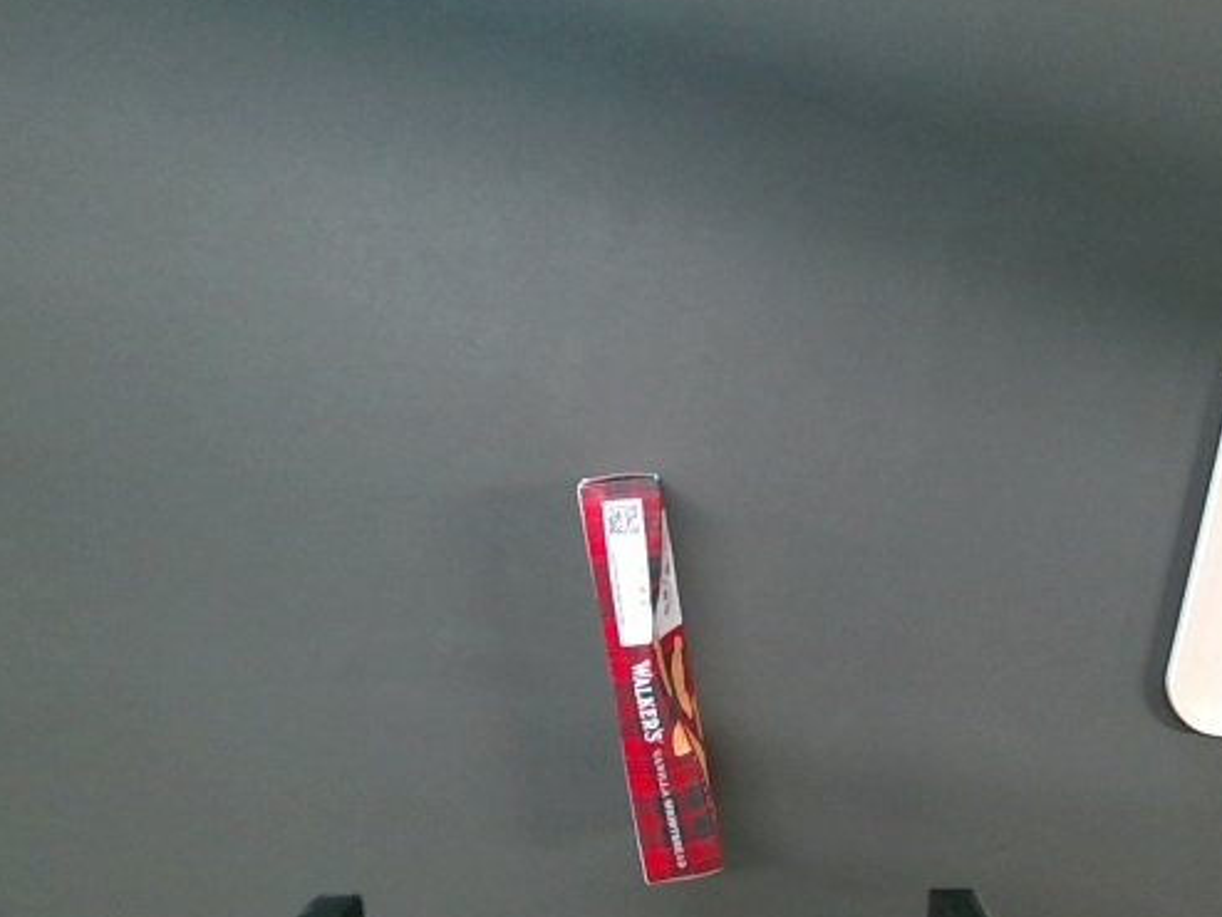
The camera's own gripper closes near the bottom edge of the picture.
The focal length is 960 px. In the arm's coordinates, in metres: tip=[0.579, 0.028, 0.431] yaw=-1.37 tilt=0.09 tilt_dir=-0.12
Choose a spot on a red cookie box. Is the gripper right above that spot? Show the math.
Red cookie box: pixel (658, 680)
Going straight down, the gripper lands at: (666, 633)
Offset right in the picture ≈ -0.004 m
Offset up in the picture ≈ -0.020 m
Picture right, in the arm's axes = (cos(yaw), sin(yaw)) = (cos(-1.37), sin(-1.37)) = (0.199, -0.980)
Picture up, in the arm's axes = (-sin(yaw), cos(yaw)) = (0.980, 0.199)
Move = offset right * picture right + offset up * picture up = -0.004 * (0.199, -0.980) + (-0.020) * (0.980, 0.199) = (-0.020, 0.000) m
New position = tip + move = (0.579, 0.028) + (-0.020, 0.000) = (0.559, 0.028) m
Length of the move = sqrt((-0.020)^2 + 0.000^2) = 0.02000 m
Lined up (within 0.02 m)? 0.02000 >= 0.02, so no
